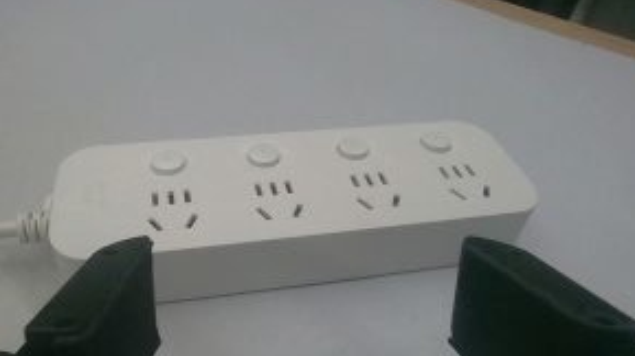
1. The length of the power strip at pixel (277,209) is what?
196mm.
